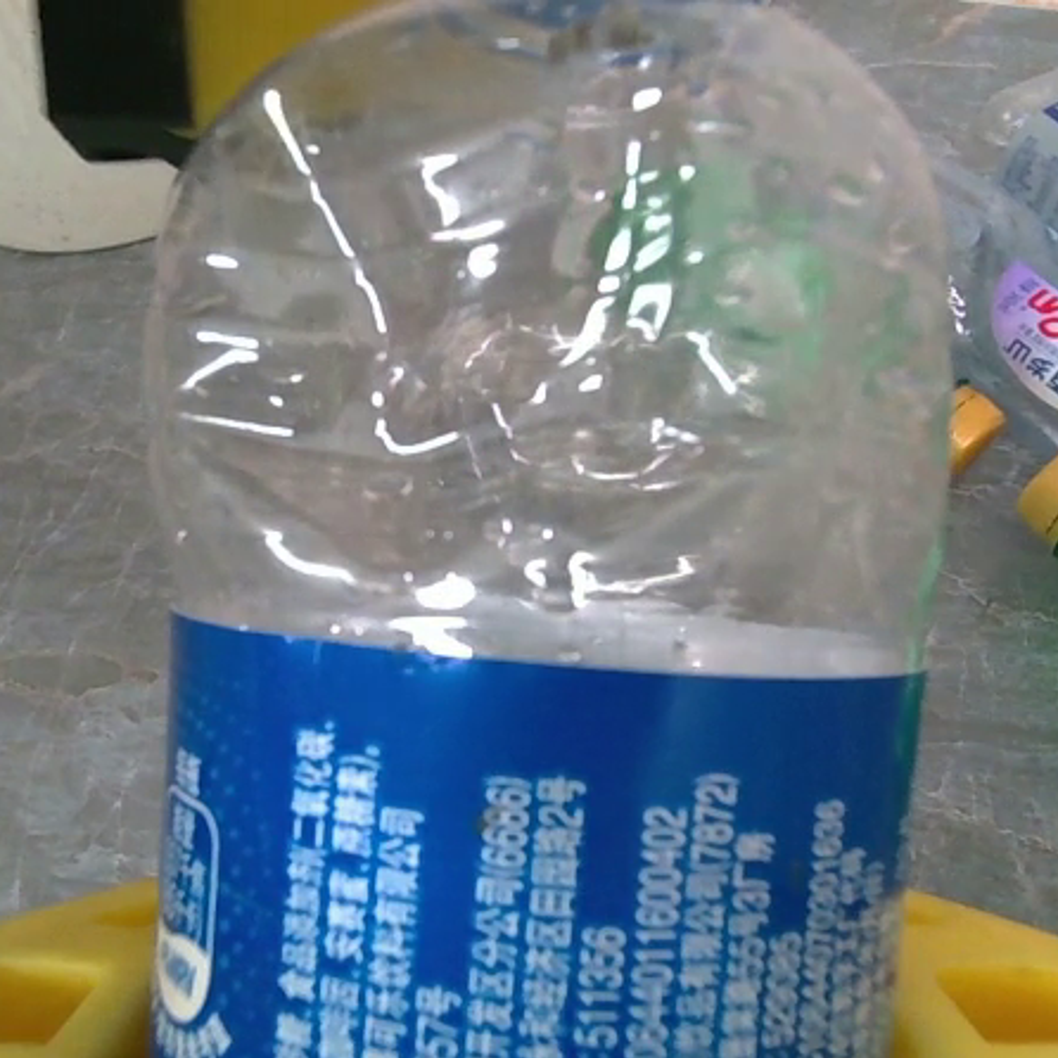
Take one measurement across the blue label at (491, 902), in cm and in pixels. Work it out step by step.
Actual size: about 4.8 cm
Edges: (163, 876), (896, 935)
Size in pixels = sqrt((896 - 163)^2 + (935 - 876)^2) = 735 px
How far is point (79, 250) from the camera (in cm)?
44.9
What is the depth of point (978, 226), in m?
0.305
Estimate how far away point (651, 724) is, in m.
0.054
